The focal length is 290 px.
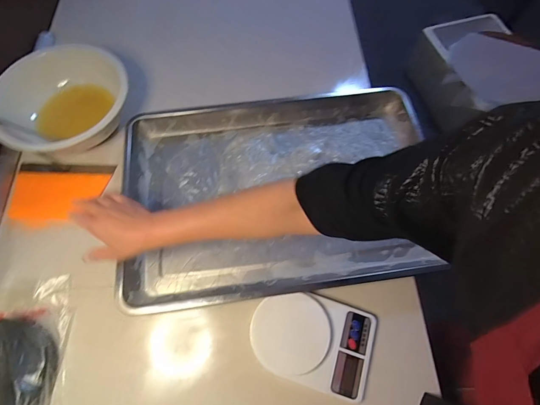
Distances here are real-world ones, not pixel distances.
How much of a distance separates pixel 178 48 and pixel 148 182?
0.584 metres

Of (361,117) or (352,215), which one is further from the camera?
(361,117)

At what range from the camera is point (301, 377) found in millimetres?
446

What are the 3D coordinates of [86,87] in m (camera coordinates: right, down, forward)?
(-0.403, -0.253, 0.636)

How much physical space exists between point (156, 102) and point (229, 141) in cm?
53.8

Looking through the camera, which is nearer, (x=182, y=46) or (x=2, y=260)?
(x=2, y=260)

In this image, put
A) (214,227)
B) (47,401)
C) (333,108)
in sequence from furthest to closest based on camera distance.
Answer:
(333,108) → (47,401) → (214,227)

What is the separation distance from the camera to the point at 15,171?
2.012 ft

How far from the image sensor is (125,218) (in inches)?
17.15

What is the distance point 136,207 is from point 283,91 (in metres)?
0.875

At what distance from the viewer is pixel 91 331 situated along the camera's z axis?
495mm

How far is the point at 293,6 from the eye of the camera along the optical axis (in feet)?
2.926

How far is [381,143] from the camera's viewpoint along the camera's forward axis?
25.14 inches

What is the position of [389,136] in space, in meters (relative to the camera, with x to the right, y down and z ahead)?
(0.266, -0.148, 0.644)

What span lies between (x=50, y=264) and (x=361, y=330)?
0.559 meters

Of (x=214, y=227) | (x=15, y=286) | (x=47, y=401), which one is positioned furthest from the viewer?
(x=15, y=286)

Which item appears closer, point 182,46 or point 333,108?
point 333,108

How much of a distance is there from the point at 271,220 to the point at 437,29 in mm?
1952

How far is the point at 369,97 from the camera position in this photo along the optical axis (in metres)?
0.653

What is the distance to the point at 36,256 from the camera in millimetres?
529

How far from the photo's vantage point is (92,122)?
0.670m

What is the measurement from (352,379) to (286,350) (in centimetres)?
11.2

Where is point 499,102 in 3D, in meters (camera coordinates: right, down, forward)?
(1.176, -0.511, 1.488)
